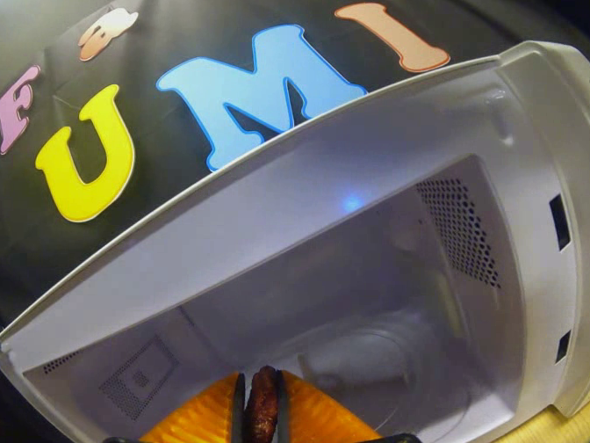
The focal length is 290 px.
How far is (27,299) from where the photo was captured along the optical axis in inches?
18.69

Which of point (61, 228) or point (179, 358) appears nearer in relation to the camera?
point (179, 358)

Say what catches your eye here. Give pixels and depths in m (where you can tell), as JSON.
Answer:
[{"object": "open microwave", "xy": [532, 220]}, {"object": "food", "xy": [261, 431], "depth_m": 0.084}]

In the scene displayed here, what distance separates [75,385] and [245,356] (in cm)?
23.2

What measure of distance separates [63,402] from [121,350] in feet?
0.307

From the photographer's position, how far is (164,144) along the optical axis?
499mm

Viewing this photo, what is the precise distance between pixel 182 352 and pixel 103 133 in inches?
21.45

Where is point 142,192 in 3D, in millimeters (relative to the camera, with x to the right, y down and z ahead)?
(-289, -71, 498)

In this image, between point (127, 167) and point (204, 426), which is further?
point (127, 167)

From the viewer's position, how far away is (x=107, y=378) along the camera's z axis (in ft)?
0.538

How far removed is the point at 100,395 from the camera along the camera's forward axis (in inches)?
5.69

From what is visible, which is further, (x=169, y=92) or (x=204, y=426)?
(x=169, y=92)

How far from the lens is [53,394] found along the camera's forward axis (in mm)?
106

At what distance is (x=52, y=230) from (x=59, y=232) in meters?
0.027

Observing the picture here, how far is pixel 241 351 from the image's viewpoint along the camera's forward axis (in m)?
0.329

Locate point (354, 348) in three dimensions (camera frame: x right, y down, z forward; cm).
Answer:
(6.9, 15.7, 28.4)

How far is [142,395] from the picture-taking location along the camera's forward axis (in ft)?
0.624

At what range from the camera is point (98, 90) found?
0.510 m
